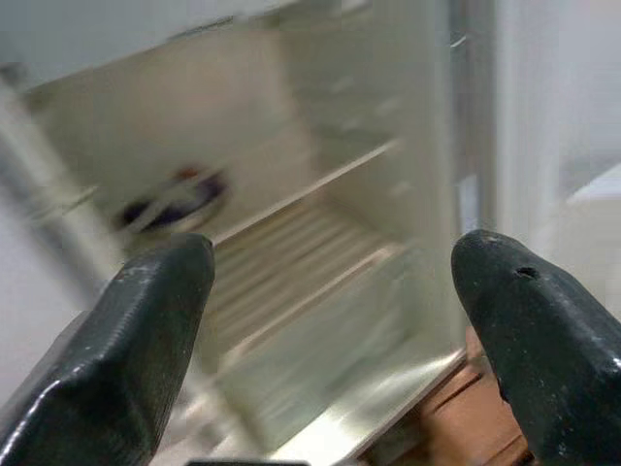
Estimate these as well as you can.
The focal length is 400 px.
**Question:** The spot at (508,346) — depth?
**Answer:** 7.7cm

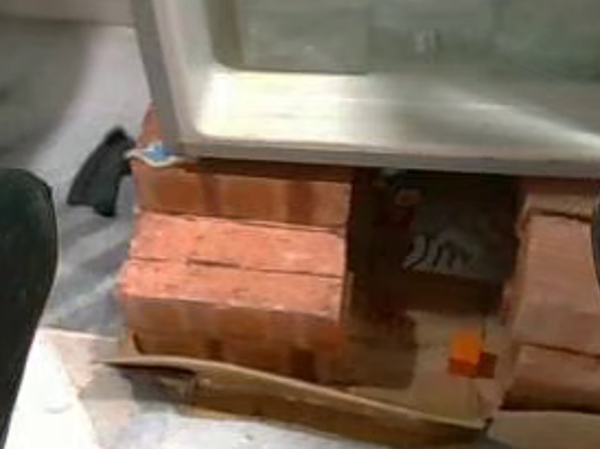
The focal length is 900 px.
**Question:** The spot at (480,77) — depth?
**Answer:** 78.1cm

